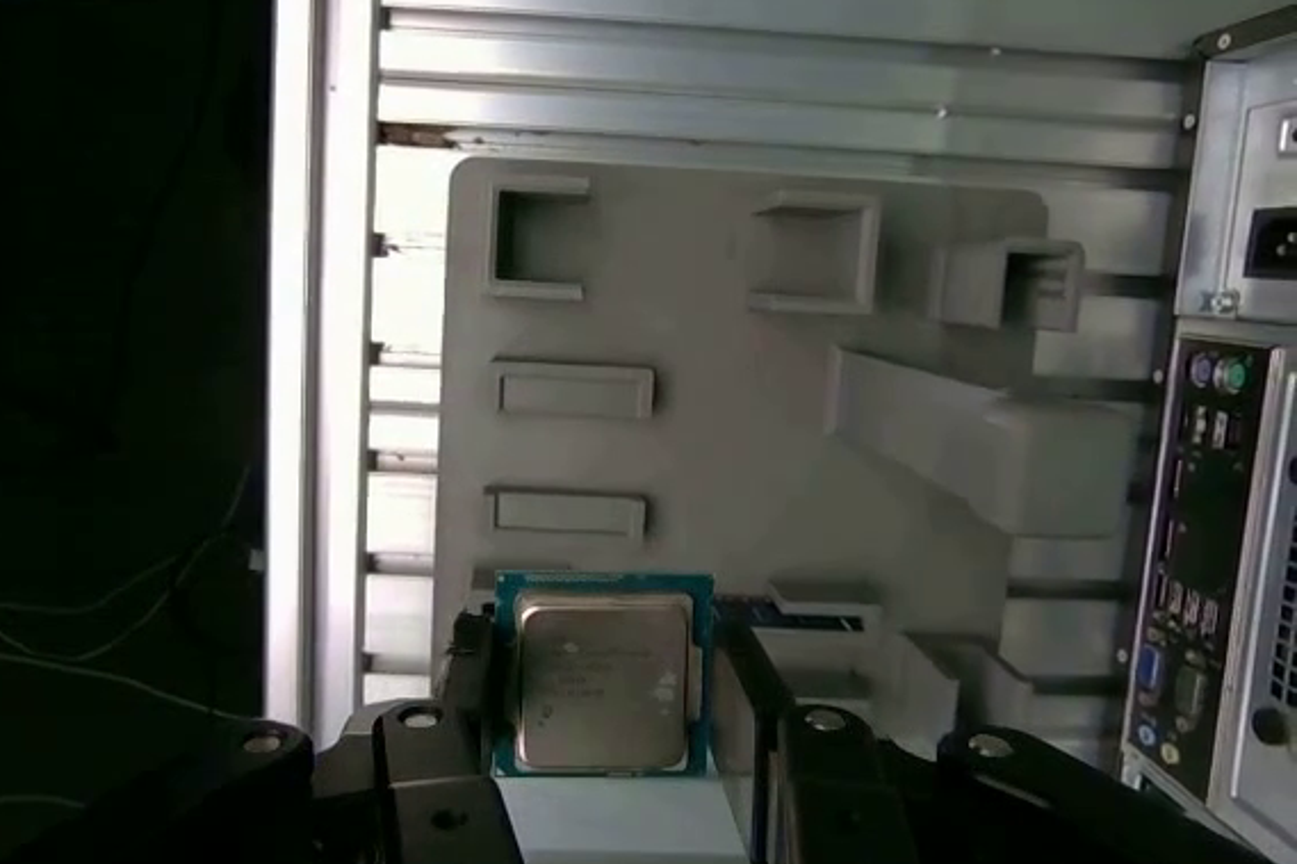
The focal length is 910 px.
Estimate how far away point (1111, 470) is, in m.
0.193
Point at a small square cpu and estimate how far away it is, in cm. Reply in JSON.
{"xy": [605, 691], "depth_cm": 15.4}
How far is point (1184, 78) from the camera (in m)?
0.328
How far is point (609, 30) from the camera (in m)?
0.322
